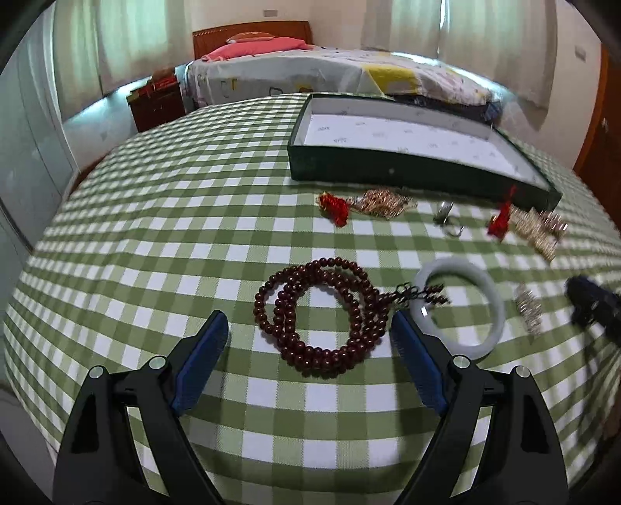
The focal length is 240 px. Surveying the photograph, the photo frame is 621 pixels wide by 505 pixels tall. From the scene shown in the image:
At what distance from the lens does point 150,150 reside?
11.98 inches

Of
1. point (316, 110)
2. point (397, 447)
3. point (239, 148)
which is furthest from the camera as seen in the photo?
point (316, 110)

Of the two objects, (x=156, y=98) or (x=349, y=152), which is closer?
(x=349, y=152)

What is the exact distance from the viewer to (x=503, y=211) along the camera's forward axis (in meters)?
0.164

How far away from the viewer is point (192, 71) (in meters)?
1.386

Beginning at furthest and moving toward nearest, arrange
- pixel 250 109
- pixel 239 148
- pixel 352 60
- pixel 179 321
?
pixel 352 60 > pixel 250 109 > pixel 239 148 > pixel 179 321

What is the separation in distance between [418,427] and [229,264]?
14.6 cm

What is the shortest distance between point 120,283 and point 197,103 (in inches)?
81.42

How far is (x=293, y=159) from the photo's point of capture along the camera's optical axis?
19.0 centimetres

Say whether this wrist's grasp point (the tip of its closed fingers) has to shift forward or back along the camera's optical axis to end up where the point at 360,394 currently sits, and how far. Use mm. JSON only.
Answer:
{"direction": "back", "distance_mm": 32}

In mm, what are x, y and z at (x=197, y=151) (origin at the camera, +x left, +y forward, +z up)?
(147, 267, 130)

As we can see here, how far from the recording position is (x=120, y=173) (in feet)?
0.860

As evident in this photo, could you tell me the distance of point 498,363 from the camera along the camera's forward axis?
0.098 m

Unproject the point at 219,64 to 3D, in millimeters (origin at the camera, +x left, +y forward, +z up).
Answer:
(552, 1041, 1125)

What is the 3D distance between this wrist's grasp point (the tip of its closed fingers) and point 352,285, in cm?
2.9

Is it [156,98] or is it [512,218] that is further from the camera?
[156,98]

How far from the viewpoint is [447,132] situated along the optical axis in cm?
31.5

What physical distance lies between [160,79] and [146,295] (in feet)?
7.130

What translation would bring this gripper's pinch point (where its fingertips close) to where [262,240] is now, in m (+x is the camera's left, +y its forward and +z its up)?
(0.034, 0.034, 0.042)

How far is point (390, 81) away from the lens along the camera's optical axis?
50.9 centimetres

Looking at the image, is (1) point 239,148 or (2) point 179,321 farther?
(1) point 239,148

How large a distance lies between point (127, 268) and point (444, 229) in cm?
25.5

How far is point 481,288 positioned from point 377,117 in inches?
12.19

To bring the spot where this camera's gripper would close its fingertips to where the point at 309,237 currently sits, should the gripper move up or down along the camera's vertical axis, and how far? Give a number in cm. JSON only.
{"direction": "up", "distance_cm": 4.4}

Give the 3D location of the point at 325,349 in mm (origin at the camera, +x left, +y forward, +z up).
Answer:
(-7, 112, -49)

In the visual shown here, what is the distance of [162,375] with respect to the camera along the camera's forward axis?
0.062 m

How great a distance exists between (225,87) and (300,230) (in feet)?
4.394
